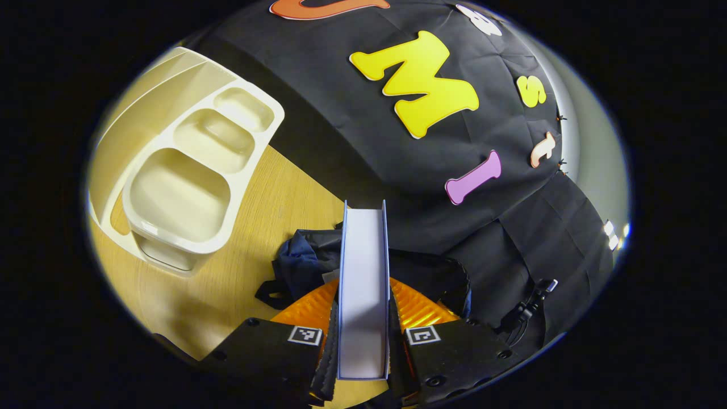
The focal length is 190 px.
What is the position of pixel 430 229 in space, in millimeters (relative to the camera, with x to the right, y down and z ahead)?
(302, 116, 756)

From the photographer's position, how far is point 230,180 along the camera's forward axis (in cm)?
12.4

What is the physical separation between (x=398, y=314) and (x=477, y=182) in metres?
0.712

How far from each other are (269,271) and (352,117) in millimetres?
440

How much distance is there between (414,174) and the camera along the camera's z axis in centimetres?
57.9

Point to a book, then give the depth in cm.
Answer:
(363,284), 10.9 cm

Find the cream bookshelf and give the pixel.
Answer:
(188, 170)

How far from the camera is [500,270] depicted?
777mm

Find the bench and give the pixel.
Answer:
[255, 227]

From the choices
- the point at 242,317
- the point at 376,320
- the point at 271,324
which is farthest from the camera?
the point at 242,317

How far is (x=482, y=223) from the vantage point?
731mm

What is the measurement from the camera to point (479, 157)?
54.8 cm

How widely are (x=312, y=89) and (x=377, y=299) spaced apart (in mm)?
474

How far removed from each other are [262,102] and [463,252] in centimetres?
93.4

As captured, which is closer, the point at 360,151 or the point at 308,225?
the point at 308,225

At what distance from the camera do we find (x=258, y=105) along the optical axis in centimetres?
16.8

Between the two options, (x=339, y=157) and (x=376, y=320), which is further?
(x=339, y=157)

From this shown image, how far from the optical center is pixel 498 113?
0.428 metres

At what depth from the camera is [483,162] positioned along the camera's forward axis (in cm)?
55.6

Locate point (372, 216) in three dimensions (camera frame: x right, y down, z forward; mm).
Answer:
(8, 9, 140)
